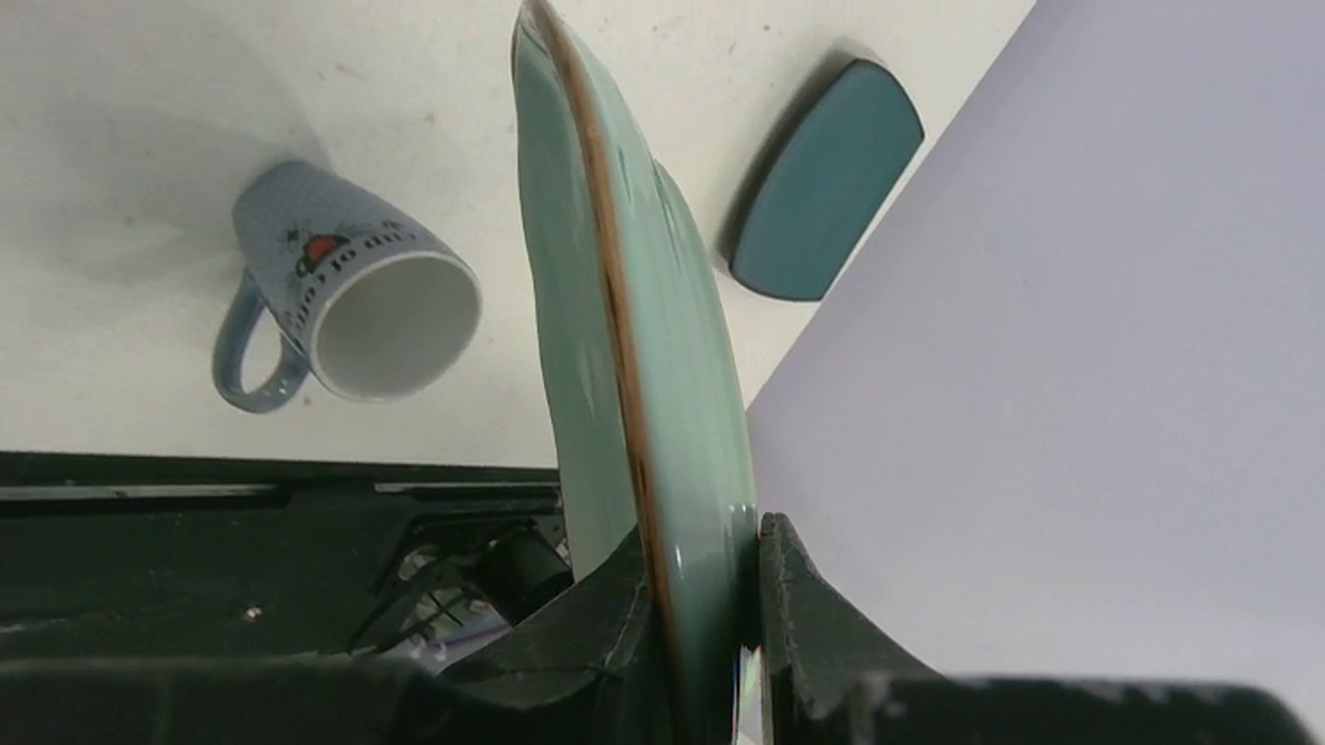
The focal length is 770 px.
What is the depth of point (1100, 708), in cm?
3.3
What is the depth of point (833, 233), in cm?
64.6
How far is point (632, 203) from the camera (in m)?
0.11
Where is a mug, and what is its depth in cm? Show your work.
Position in the image: (406, 312)
Endpoints: (338, 395), (366, 192)
Size in pixels = sqrt((366 - 338)^2 + (395 - 192)^2) = 205 px
Real size: about 7.8 cm
Depth = focal length * real size / size in pixels = 770 * 7.8 / 205 = 29.3 cm
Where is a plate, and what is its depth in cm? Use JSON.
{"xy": [635, 354], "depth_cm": 10.9}
